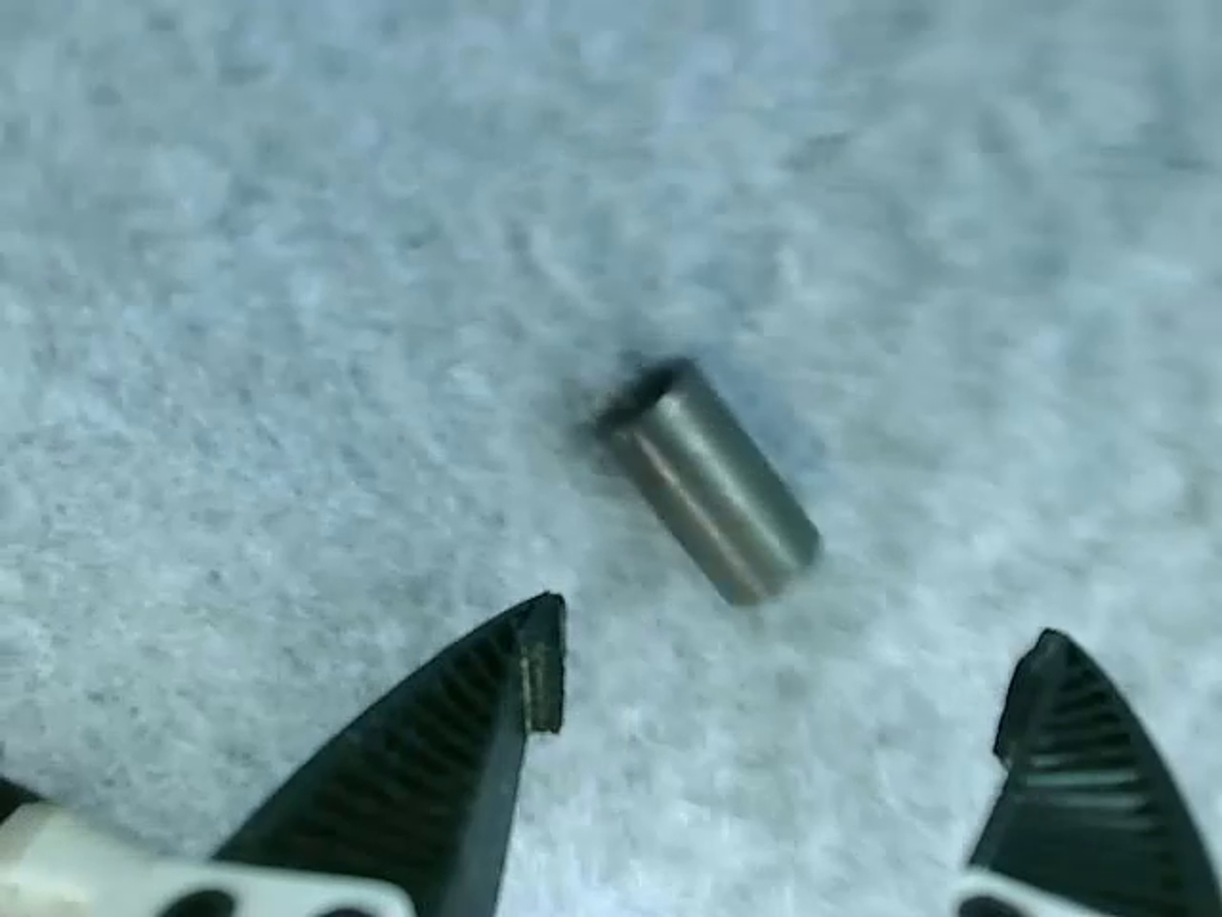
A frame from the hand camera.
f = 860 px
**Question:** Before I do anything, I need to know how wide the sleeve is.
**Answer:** approx. 0.7 in

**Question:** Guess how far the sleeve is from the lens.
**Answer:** approx. 4.8 in

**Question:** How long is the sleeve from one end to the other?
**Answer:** approx. 1.5 in

